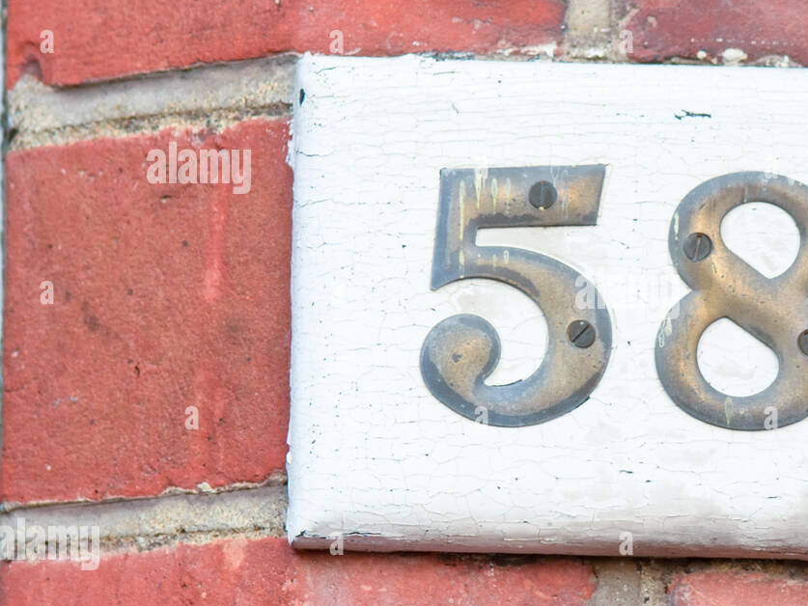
Q: Checking: how far is the spot at [448, 576] from my camera right now?
A: 50.9 cm.
Q: Estimate, in the real 3D scene, the distance from the weathered brass digit located at [531, 275] to the house number 58 located at [590, 327].
A: 1.6 cm.
Q: distance camera the weathered brass digit located at [531, 275]
A: 51.1 cm.
